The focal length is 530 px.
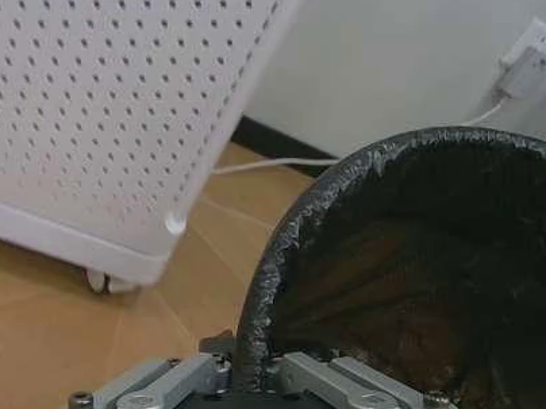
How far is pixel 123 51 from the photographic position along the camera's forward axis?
0.41 metres

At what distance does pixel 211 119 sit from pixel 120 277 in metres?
0.20

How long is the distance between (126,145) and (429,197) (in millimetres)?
289

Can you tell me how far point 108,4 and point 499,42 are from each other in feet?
2.60

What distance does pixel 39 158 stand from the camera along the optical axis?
0.45m

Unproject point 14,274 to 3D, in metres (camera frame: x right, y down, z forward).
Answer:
(-0.281, 0.077, 0.548)

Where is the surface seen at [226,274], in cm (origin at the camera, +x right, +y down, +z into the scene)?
(-6.5, 9.9, 73.5)

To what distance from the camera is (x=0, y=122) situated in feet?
1.42

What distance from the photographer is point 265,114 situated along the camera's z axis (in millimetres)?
1029

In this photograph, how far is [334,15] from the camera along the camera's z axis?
933 millimetres

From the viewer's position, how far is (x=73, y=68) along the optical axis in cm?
41.2

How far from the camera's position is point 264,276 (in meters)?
0.19

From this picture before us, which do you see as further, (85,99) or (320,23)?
(320,23)

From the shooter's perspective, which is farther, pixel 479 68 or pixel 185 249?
pixel 479 68

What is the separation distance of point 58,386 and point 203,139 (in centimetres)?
26.9

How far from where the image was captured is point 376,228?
0.823 feet

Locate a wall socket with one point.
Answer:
(531, 51)

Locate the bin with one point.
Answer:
(429, 284)

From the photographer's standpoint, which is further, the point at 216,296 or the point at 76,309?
the point at 216,296
